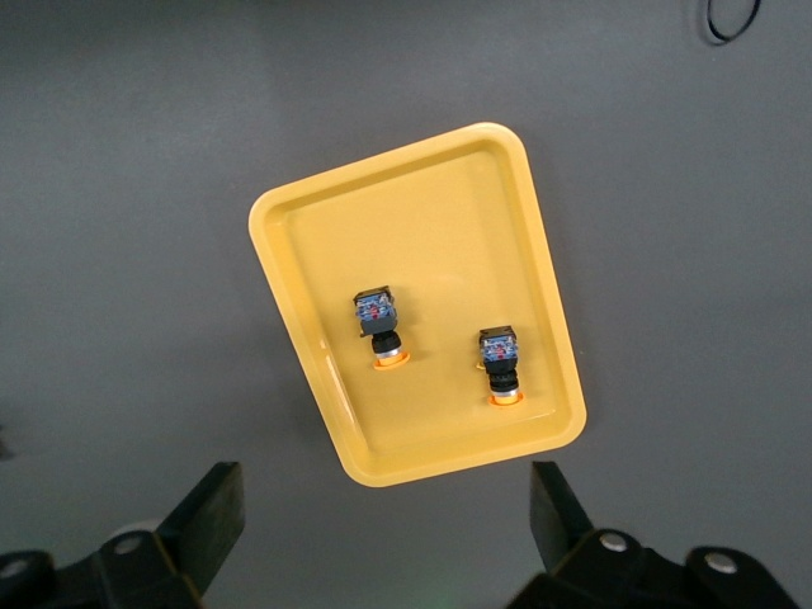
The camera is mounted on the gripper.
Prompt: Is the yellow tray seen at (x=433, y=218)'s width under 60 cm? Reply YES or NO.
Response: YES

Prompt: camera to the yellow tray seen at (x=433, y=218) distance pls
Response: 0.479 m

